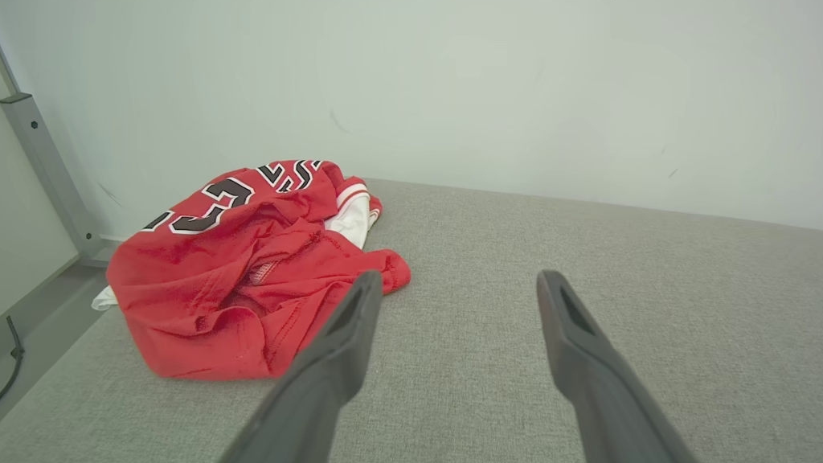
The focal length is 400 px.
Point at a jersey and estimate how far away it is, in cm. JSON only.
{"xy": [247, 284], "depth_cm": 30.6}
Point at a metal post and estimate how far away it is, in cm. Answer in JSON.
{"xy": [46, 171], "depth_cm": 65.0}
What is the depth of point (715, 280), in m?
0.38
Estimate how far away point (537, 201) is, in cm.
49.6
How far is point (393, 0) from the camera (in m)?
0.54
